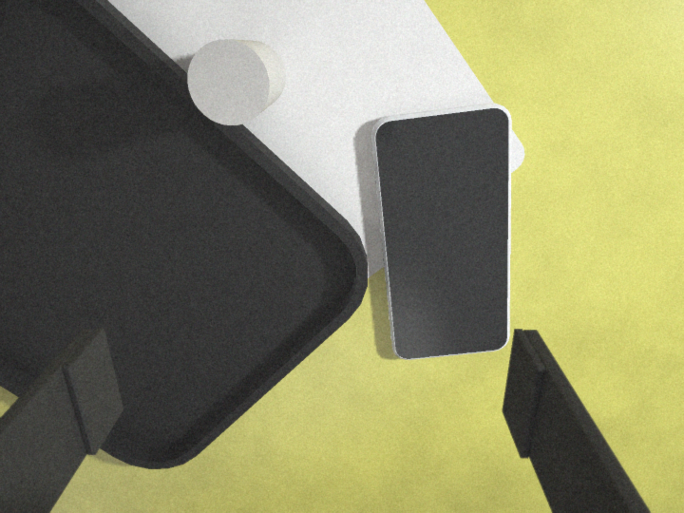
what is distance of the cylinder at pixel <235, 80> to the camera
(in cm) 20.4 cm or so.
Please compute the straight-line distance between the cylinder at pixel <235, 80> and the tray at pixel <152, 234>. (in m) I get 0.129 m.
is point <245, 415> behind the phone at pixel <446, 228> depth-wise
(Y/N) Y
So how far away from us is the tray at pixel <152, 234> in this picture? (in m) About 0.296 m from the camera.
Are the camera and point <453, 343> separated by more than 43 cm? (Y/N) N
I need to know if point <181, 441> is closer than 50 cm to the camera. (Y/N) Y
